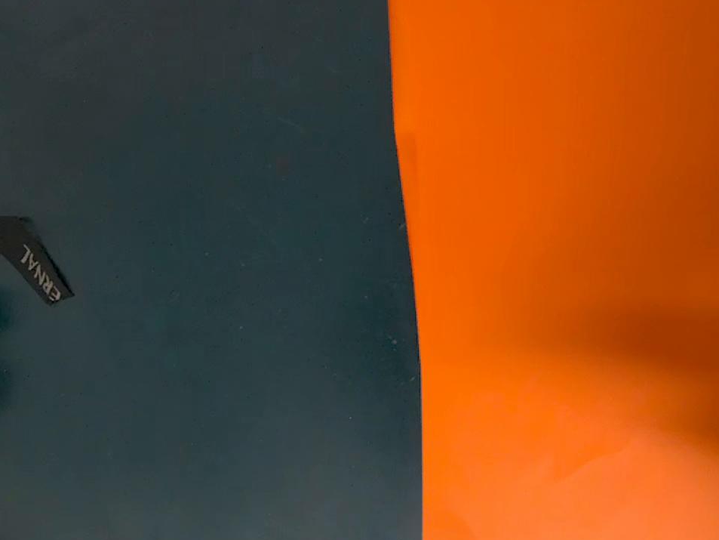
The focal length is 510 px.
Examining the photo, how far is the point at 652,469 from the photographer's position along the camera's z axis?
117 millimetres

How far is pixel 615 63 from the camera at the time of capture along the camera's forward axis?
0.439 feet

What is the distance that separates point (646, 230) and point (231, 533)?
0.781ft

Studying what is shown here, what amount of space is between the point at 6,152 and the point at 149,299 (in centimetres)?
19.5

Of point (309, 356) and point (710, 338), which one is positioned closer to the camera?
point (710, 338)

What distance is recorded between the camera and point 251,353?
25.2 centimetres

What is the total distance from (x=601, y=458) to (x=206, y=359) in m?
0.206

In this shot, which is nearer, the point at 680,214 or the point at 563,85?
the point at 680,214

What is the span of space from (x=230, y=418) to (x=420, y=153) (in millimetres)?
160

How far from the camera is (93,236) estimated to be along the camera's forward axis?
1.144ft

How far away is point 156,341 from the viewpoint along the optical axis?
1.001 feet

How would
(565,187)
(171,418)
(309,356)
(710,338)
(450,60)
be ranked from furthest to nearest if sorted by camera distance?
(171,418) > (309,356) > (450,60) > (565,187) > (710,338)

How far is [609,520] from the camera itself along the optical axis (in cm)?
12.3

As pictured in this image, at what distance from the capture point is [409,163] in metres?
0.180

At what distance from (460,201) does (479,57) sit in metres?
0.041

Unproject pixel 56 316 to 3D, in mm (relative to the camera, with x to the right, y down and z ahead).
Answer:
(-195, 32, 384)

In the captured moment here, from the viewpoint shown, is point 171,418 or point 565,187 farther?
point 171,418

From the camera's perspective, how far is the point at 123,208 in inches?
12.80

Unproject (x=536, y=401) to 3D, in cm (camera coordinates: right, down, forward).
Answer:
(5.2, 3.6, 13.8)

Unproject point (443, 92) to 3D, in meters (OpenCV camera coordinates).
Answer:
(0.029, -0.054, 0.170)

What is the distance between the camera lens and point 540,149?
145 millimetres

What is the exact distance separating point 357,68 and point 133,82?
162 millimetres

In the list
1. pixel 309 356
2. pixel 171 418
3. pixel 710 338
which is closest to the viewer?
pixel 710 338
